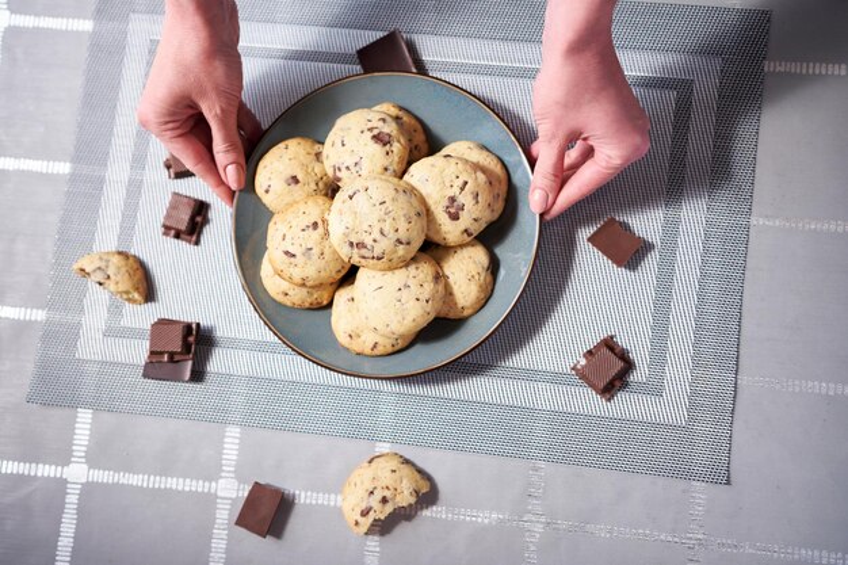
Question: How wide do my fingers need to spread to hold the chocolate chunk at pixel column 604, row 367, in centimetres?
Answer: approximately 3 centimeters

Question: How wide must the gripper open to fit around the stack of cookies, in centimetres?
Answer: approximately 16 centimeters

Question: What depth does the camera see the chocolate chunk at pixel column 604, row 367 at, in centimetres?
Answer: approximately 73 centimeters

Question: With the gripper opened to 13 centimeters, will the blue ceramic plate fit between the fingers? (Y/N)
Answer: N

